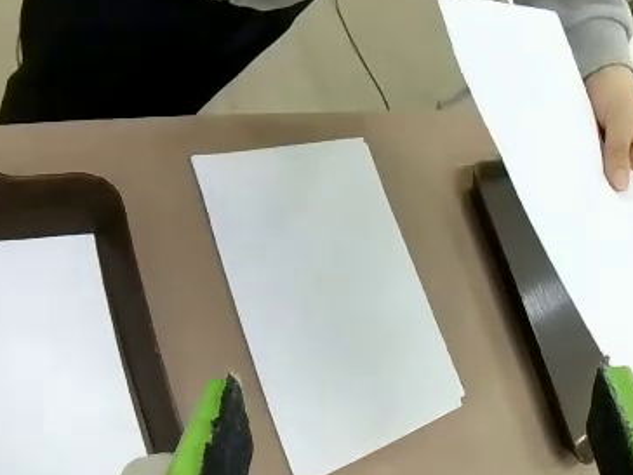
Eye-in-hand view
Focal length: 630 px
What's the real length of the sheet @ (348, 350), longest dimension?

12 inches

